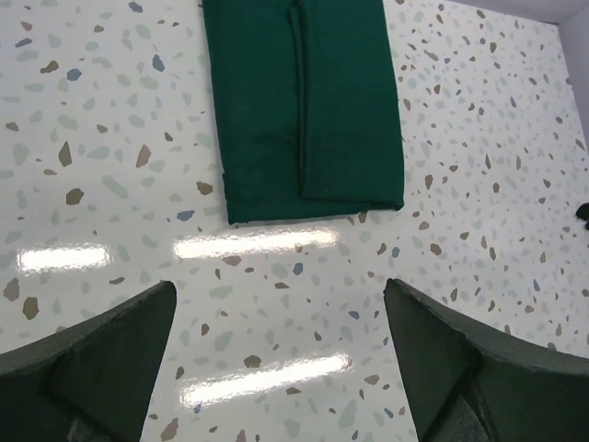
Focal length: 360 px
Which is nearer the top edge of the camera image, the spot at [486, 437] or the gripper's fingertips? The gripper's fingertips
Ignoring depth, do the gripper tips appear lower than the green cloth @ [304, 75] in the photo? Yes
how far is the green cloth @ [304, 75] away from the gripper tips About 14.3 inches
